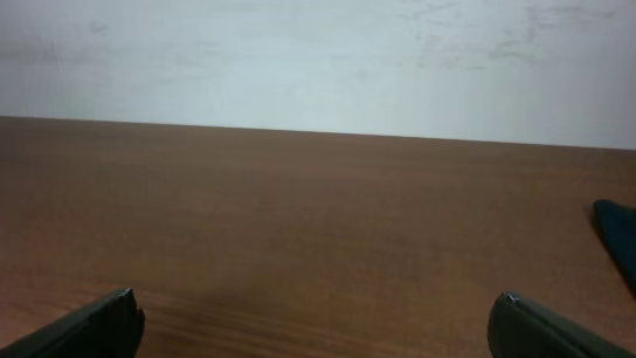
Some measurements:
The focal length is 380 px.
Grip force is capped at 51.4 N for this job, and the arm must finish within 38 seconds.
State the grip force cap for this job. 51.4 N
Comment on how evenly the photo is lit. The lighting is soft and fairly dim, with the lower corners looking darker than the pale area at the top.
Quick one: the spot at pixel (538, 344) or the white wall near (318, 42), which is farther out from the camera? the white wall near (318, 42)
Estimate how far from the lens the spot at pixel (32, 208) is. I need it in millimetres. 469 millimetres
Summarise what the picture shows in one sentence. A gripper's two dark fingers are seen over a nearly empty brown surface in front of a whitish wall, with a dark item partly in view at the right edge.
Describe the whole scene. A mostly bare brown wood-look surface fills most of the view, with a pale, scuffed wall behind it. Two dark gripper fingers reach in from the bottom left and bottom right corners. Part of a dark teal or blackish item shows at the right edge.
